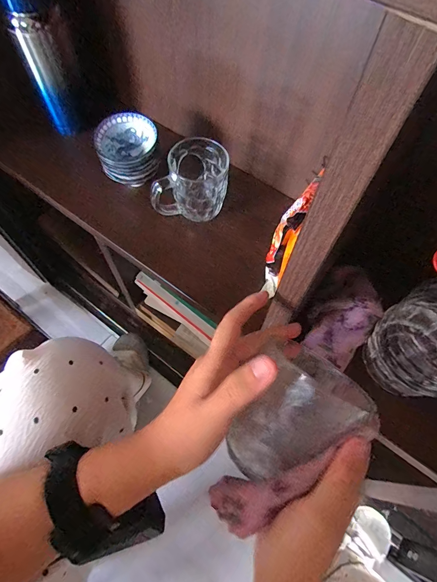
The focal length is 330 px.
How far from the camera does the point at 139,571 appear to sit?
614mm

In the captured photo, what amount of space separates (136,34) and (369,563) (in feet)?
3.030

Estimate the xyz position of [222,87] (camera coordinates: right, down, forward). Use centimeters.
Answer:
(0.5, -27.7, 44.5)

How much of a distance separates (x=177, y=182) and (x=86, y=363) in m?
0.249

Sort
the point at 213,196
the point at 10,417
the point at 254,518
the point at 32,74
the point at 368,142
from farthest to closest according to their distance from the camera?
the point at 32,74 → the point at 213,196 → the point at 10,417 → the point at 254,518 → the point at 368,142

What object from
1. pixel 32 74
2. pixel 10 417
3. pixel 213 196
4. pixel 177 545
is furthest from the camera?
pixel 177 545

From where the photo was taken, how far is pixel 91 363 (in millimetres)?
299

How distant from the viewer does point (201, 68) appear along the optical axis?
445 mm

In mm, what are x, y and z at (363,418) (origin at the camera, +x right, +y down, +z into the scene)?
(96, 85, 216)

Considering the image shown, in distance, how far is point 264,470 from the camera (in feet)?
0.720

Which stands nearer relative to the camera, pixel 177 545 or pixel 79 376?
pixel 79 376

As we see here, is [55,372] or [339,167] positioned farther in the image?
[55,372]

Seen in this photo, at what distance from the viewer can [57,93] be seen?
513mm

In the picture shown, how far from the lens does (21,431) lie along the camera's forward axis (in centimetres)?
25.5

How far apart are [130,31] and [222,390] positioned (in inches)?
21.32

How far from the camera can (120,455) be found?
0.720 ft

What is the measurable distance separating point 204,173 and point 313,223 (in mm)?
316

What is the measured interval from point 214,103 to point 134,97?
0.172 metres

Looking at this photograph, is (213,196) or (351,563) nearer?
(213,196)

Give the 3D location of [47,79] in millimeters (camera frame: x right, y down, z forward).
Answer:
(-257, -318, 489)

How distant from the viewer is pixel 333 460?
0.211m

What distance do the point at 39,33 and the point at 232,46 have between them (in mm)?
262

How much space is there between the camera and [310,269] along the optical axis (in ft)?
0.712
